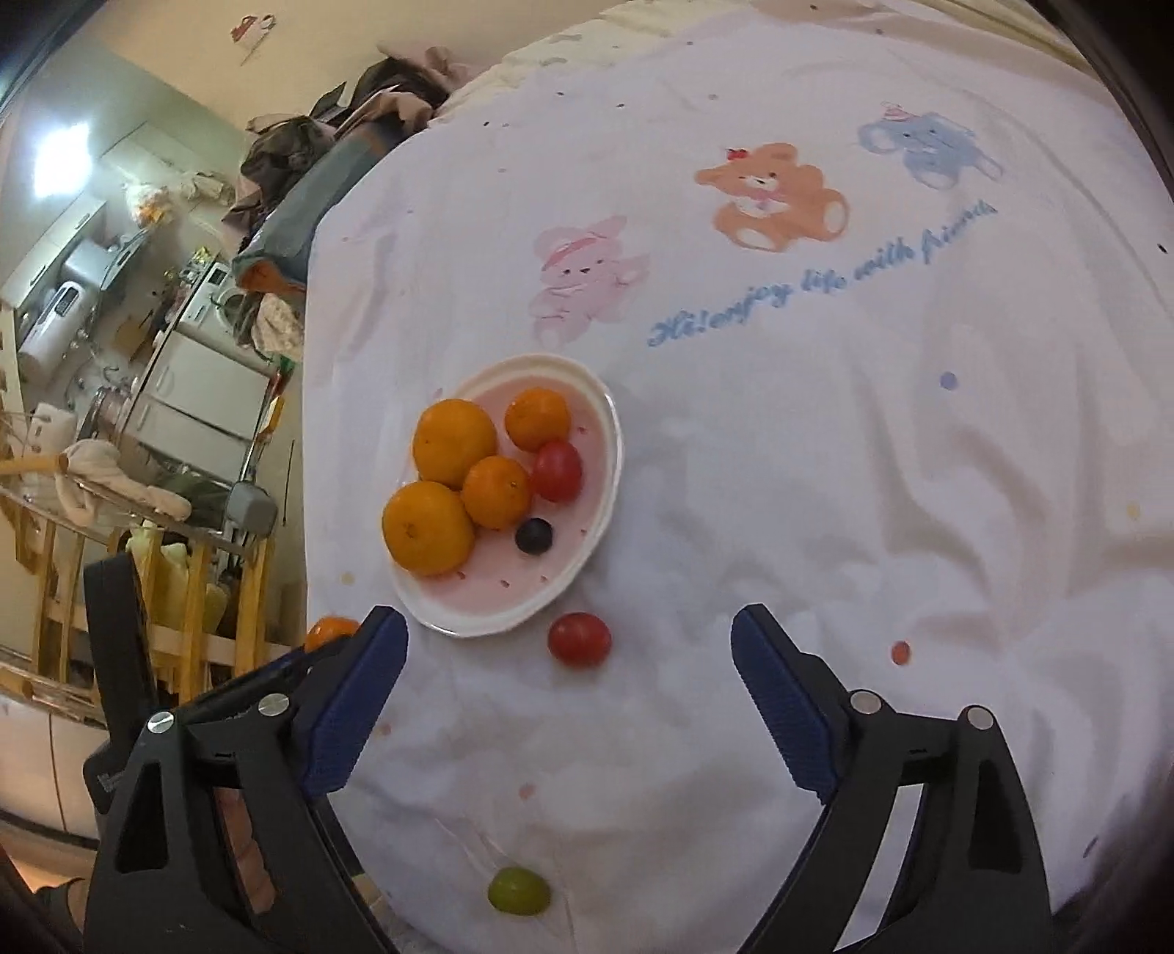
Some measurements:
Range to the white tablecloth seen at (808, 478)? (in cm) Leave out the unit. 19.7
narrower than 1.9cm, the loose red tomato seen at (580, 639)? (yes/no) no
